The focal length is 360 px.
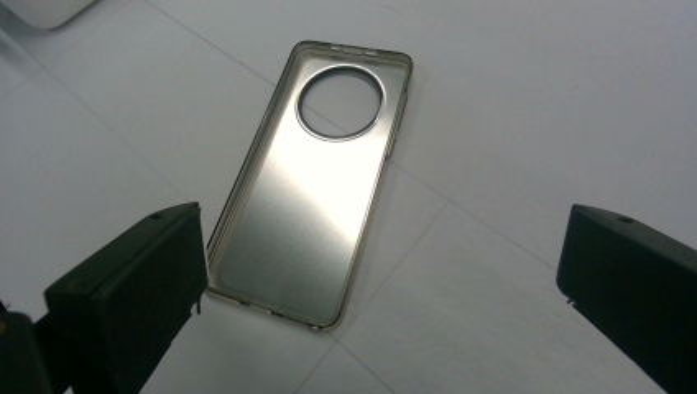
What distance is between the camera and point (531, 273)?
0.567 ft

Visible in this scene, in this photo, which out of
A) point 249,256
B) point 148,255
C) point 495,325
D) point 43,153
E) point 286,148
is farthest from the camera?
point 43,153

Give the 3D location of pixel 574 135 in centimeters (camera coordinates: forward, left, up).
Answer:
(19.8, -12.6, 3.4)

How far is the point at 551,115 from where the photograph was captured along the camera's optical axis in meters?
0.204

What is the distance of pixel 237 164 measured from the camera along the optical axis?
21.9cm

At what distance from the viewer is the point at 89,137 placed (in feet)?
0.793

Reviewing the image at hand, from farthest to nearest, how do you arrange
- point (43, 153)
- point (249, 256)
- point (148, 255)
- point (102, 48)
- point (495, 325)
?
point (102, 48)
point (43, 153)
point (249, 256)
point (495, 325)
point (148, 255)

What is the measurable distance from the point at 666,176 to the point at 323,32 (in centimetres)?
22.1

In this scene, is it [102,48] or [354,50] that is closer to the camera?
[354,50]

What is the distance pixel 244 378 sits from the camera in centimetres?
17.2

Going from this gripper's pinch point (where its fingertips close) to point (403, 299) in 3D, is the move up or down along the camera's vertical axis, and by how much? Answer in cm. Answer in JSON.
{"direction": "down", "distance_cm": 4.4}

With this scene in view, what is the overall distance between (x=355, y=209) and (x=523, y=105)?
116mm

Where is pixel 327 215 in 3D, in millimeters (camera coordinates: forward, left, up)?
(198, 11, -11)

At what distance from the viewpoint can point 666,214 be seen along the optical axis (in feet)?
0.575

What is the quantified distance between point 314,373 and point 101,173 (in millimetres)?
184

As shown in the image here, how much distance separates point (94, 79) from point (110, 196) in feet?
0.339

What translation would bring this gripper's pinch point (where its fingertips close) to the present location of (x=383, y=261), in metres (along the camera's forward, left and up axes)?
(0.072, -0.010, -0.027)

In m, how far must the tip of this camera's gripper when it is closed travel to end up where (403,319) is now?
0.082

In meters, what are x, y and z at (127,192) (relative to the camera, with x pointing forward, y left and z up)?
(0.220, 0.137, 0.002)

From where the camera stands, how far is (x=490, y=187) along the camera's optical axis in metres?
0.192

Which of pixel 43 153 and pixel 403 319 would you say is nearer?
pixel 403 319

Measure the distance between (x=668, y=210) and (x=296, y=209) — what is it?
18.9 centimetres

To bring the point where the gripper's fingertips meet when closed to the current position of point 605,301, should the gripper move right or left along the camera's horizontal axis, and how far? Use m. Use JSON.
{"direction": "right", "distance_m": 0.048}

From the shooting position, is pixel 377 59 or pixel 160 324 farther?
pixel 377 59

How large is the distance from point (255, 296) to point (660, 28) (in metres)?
0.287

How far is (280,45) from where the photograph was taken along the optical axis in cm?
25.2

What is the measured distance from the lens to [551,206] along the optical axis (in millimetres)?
184
